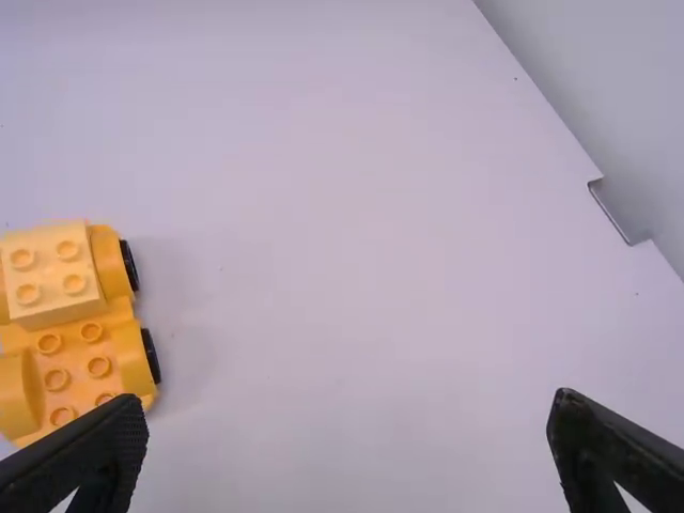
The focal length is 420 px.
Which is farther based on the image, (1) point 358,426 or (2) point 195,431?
(1) point 358,426

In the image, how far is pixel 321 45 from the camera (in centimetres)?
34.3

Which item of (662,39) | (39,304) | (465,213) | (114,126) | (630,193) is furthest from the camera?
(630,193)

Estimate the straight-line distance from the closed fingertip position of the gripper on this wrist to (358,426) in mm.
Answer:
135

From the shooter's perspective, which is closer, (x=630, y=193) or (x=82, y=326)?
(x=82, y=326)

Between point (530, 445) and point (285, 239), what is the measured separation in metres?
0.188

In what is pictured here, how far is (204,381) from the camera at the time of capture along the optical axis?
8.18 inches

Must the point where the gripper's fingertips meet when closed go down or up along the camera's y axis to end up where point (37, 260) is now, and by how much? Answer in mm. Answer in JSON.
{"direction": "up", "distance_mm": 35}

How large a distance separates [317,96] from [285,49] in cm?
5.2

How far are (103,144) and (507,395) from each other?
0.937 ft

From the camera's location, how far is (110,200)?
235mm

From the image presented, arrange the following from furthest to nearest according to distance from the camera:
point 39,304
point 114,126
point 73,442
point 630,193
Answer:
1. point 630,193
2. point 114,126
3. point 39,304
4. point 73,442

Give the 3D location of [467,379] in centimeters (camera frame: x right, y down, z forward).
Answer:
(7.4, 7.0, 24.9)

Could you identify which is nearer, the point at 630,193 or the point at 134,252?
the point at 134,252

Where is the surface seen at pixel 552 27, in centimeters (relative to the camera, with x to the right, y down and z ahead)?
(20.5, -23.0, 40.7)

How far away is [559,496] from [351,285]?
0.167 m

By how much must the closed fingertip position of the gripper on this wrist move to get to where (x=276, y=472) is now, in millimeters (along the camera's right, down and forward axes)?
(-33, 66, 104)

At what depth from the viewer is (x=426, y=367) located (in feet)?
0.802

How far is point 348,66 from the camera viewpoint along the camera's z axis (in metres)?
0.342

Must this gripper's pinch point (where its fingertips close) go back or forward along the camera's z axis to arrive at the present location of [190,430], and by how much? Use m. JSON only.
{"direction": "forward", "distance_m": 0.101}

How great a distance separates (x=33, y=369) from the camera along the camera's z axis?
170mm

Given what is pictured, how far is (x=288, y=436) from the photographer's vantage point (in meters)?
0.207

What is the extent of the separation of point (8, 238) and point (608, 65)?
18.09 inches

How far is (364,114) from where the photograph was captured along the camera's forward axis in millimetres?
322

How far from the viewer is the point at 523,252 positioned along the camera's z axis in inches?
12.06

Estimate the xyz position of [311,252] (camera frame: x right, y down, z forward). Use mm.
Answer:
(-19, -5, 256)

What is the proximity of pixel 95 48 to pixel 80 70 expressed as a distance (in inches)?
0.87
